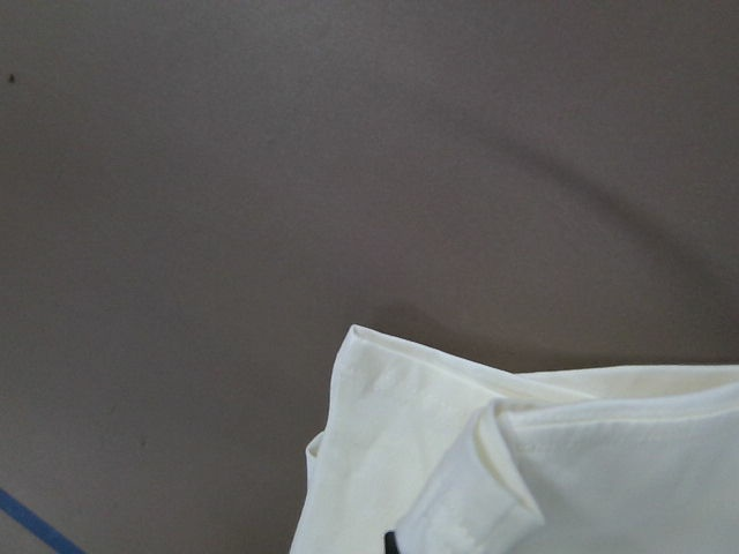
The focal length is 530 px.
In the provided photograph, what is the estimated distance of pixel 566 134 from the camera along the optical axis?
0.656 feet

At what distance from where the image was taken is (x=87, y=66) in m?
0.235

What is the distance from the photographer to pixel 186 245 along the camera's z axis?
0.236 meters

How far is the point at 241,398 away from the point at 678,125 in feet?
0.678

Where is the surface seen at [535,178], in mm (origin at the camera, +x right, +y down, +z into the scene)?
(63, -37, 204)

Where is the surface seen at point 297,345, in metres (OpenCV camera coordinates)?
(-0.032, 0.030, 0.231)

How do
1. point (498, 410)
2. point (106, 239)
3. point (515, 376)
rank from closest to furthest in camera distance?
point (498, 410) → point (515, 376) → point (106, 239)

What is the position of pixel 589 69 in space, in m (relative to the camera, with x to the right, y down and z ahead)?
(0.080, -0.076, 0.196)

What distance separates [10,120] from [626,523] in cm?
31.0

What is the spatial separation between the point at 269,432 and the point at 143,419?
6.3cm

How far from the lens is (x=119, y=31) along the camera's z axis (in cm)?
23.0

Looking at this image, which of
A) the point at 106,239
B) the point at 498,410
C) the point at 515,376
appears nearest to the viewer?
the point at 498,410

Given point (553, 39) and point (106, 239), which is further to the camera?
point (106, 239)

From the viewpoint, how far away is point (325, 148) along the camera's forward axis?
8.61 inches

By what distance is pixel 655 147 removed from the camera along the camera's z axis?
0.638 ft

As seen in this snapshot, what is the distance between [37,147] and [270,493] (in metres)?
0.191

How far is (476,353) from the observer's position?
215mm

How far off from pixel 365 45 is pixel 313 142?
1.69 inches

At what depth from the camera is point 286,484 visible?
9.43 inches

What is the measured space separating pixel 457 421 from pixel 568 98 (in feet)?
0.426

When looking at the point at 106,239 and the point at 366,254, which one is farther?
the point at 106,239

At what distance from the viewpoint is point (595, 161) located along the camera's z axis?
19.9 centimetres

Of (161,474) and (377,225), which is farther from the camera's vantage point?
(161,474)
